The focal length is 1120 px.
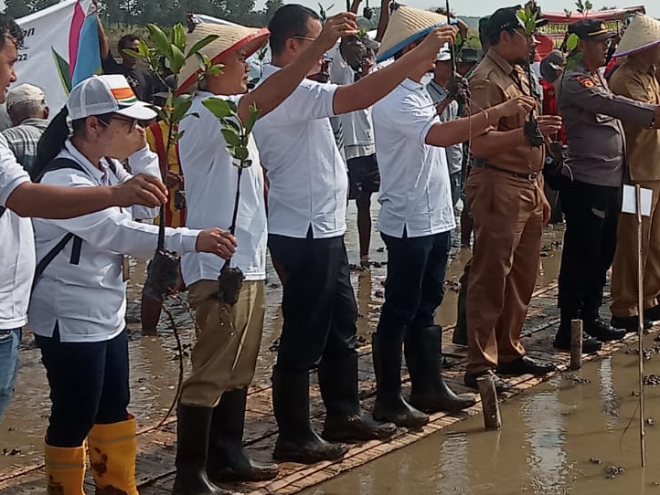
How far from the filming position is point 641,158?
7.14m

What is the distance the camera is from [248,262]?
4725 mm

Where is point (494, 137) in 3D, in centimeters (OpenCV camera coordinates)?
(85, -57, 575)

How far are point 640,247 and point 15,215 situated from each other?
348 cm

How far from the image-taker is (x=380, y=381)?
5.74 metres

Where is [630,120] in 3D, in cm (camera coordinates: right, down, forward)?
(183, -78, 668)

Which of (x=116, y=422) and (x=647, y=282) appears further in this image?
(x=647, y=282)

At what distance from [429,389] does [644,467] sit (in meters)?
1.31

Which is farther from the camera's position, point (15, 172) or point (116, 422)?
point (116, 422)

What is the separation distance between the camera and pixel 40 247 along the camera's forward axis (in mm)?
4274

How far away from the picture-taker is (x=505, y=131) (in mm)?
5826

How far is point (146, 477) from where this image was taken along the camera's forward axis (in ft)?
16.9

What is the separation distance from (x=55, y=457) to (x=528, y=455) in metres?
2.17

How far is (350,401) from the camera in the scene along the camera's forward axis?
18.3 feet

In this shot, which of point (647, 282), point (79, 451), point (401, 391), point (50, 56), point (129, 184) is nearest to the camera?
point (129, 184)

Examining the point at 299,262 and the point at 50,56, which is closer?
the point at 299,262

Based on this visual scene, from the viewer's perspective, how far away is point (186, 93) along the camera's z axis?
4.76 m

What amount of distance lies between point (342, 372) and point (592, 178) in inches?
90.2

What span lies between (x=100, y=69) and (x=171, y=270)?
636 cm

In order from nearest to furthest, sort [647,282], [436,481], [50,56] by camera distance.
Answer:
[436,481]
[647,282]
[50,56]

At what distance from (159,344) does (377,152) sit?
2493mm

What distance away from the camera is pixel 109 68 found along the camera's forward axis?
9923mm

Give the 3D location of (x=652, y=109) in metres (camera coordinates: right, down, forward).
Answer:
(1.97, -0.84, 6.67)
